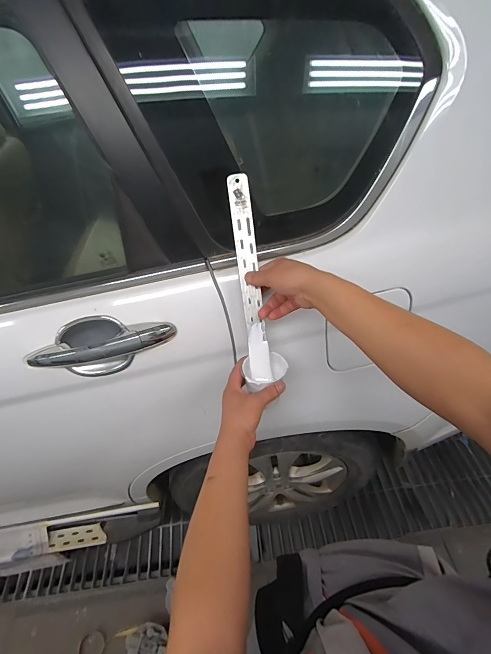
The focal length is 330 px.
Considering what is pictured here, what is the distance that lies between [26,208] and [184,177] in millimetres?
998

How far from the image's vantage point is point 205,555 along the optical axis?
0.33 metres

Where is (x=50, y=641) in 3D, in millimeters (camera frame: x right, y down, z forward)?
(-686, 1110, 1148)

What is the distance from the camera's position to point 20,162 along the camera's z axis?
1.47 metres

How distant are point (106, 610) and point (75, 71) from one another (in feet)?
5.28

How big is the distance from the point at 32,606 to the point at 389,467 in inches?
58.57

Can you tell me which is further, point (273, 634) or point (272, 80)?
point (272, 80)

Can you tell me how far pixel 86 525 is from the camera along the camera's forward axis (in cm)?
113.5

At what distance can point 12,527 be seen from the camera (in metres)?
1.10

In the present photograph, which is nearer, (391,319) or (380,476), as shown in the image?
(391,319)

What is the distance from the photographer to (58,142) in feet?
4.86

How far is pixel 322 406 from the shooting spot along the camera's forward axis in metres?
0.82

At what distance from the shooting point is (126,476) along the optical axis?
1.06m

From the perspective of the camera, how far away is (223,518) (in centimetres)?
35.8

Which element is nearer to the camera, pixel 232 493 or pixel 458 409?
pixel 458 409

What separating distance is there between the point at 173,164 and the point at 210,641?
98.1cm

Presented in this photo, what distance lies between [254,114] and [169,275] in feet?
3.09

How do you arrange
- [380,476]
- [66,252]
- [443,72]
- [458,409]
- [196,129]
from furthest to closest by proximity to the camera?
[66,252] → [380,476] → [196,129] → [443,72] → [458,409]

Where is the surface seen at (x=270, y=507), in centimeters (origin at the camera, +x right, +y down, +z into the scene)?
(9.7, 69.4, 125.1)

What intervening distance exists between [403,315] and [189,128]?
0.80 metres

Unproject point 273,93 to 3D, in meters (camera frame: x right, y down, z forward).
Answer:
(0.098, -0.817, 1.144)

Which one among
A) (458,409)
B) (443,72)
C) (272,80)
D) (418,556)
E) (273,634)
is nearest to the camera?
(458,409)

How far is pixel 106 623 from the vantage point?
3.875ft
